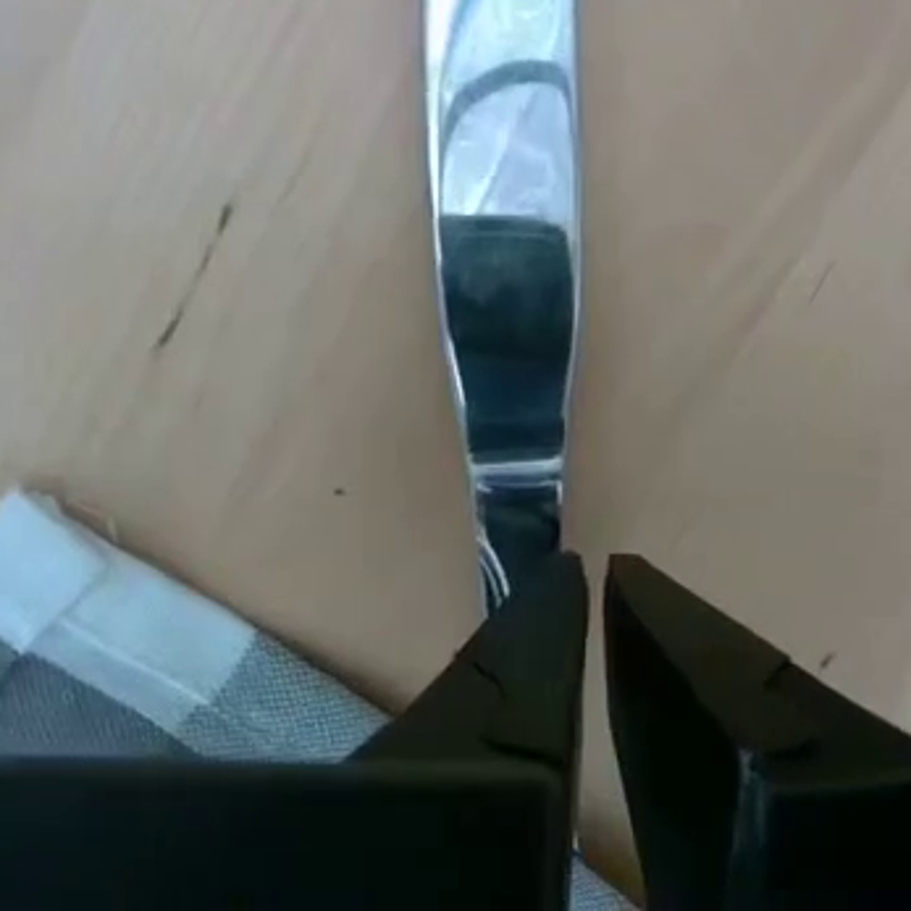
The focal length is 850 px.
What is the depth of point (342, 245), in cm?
10.8
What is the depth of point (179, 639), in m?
0.11
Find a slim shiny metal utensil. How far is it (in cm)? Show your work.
Location: (471, 14)
Opposite edges: (438, 289), (577, 285)
Span in pixels = √((577 - 438)² + (289 - 285)²) = 139 px
Real span ≈ 1.7 cm
Distance = focal length × real span / span in pixels = 850 × 1.7 / 139 = 10.4 cm
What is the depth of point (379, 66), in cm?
10.5
